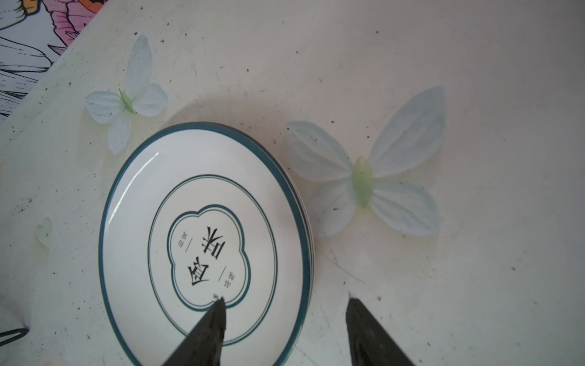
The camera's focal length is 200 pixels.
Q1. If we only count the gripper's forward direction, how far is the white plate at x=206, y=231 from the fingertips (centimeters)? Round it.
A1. Roughly 7 centimeters.

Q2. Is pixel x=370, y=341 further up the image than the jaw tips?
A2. No.

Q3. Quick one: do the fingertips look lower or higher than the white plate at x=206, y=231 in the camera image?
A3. In the camera image, the fingertips appear lower than the white plate at x=206, y=231.

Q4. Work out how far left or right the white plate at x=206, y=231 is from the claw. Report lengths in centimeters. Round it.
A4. My estimate is 6 centimeters to the left.

